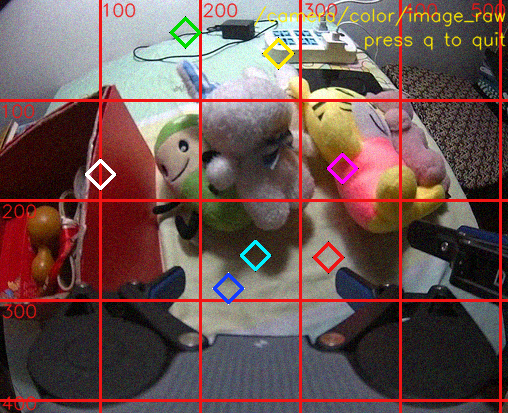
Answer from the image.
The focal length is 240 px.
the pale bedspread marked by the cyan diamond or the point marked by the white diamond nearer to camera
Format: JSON {"value": "point marked by the white diamond"}
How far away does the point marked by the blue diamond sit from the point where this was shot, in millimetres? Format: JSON {"value_mm": 218}
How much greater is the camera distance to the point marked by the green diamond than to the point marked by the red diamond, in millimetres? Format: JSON {"value_mm": 230}
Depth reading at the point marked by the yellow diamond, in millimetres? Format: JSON {"value_mm": 350}
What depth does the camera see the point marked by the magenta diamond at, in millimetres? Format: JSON {"value_mm": 199}
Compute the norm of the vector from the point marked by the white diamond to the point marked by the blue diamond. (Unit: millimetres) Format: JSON {"value_mm": 152}
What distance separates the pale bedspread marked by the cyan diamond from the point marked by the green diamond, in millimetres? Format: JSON {"value_mm": 550}
